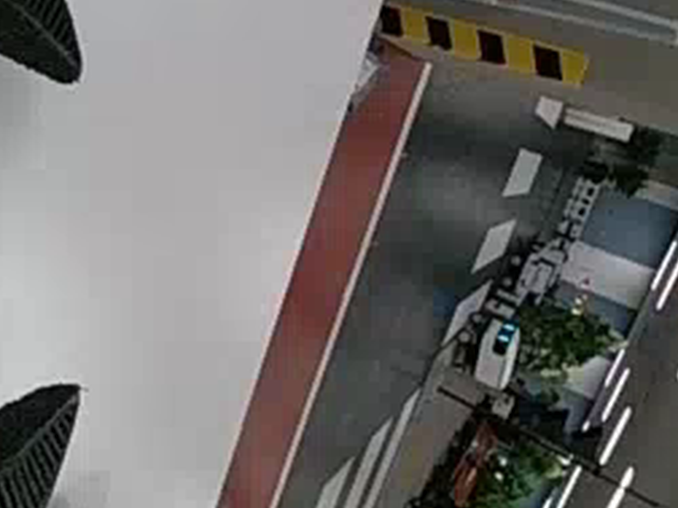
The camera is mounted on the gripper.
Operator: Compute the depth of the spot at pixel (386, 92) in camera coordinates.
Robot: 2.66 m
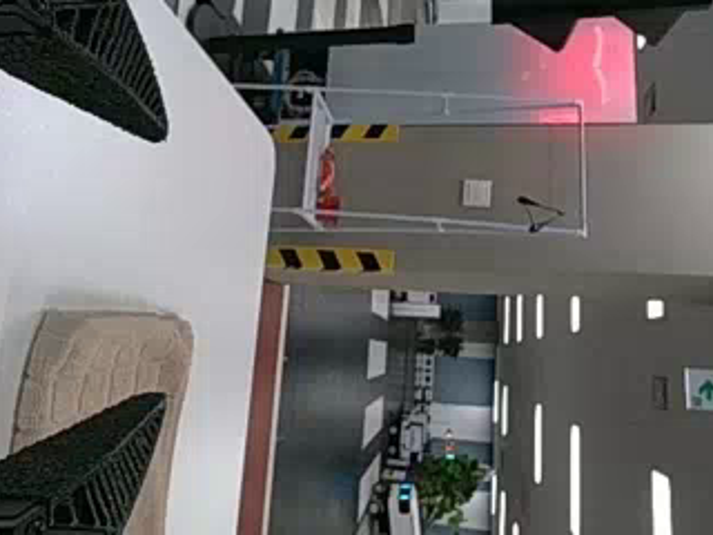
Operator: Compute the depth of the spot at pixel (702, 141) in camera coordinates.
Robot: 2.03 m
